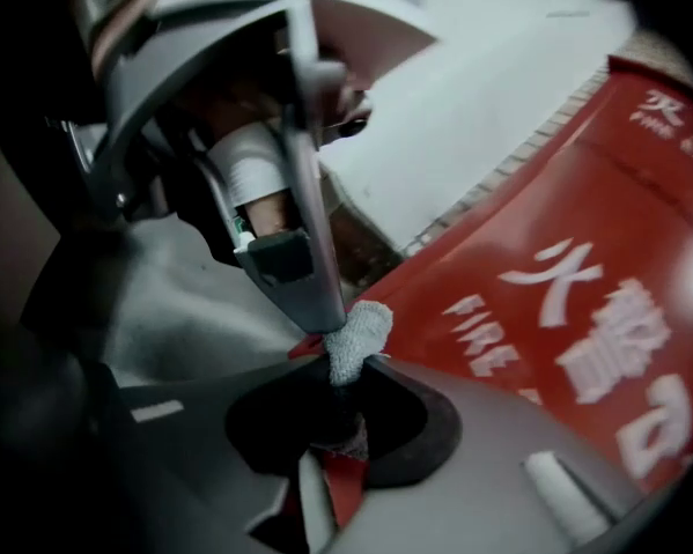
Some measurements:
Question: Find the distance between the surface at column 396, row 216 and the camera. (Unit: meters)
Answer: 0.354 meters.

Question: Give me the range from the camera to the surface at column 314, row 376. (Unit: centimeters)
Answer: Its depth is about 7.3 centimeters.

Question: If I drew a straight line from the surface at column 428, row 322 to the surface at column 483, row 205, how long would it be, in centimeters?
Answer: That's roughly 9.3 centimeters.

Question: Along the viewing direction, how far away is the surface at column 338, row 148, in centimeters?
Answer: It's roughly 30.3 centimeters from the lens.

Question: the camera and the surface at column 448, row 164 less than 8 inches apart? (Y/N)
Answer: N.

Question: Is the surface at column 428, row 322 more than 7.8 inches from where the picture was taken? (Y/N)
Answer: N.

